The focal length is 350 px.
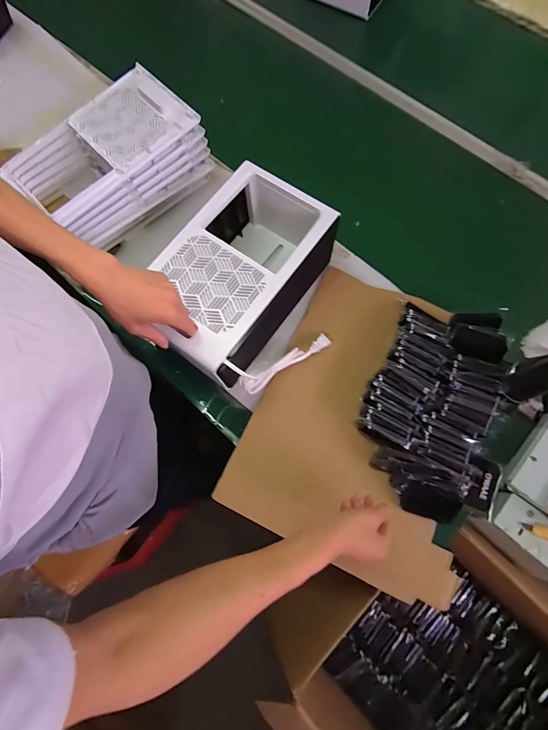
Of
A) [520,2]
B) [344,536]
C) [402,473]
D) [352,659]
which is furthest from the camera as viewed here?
[520,2]

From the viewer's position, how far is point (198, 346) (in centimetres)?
53.1

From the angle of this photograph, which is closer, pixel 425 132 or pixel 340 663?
pixel 340 663

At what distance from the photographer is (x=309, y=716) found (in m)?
0.574

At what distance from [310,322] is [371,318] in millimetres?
120

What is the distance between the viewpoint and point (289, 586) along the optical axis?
37.0 centimetres

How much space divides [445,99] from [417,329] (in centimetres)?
110.8

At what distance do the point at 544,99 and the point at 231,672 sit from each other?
2259 mm

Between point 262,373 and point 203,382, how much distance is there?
138 mm

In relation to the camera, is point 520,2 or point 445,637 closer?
point 445,637

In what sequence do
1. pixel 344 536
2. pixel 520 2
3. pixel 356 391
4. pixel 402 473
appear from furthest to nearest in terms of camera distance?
1. pixel 520 2
2. pixel 356 391
3. pixel 402 473
4. pixel 344 536

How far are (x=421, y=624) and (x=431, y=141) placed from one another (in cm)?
116.7

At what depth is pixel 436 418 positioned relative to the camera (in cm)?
57.0

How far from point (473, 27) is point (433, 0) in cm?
14.4

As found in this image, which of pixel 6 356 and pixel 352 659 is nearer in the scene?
pixel 6 356

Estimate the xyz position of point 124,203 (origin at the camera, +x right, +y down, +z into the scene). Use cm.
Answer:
(-29.5, -31.8, 68.4)

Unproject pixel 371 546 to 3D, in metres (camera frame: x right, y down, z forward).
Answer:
(0.128, 0.239, 0.458)

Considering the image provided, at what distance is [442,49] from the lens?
44.26 inches

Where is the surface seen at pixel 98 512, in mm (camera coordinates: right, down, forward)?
(-198, 167, 391)

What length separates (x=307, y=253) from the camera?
57.2 cm

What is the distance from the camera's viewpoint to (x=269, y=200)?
2.189 ft

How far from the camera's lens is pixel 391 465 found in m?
0.574

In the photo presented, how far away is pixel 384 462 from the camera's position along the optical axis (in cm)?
58.0
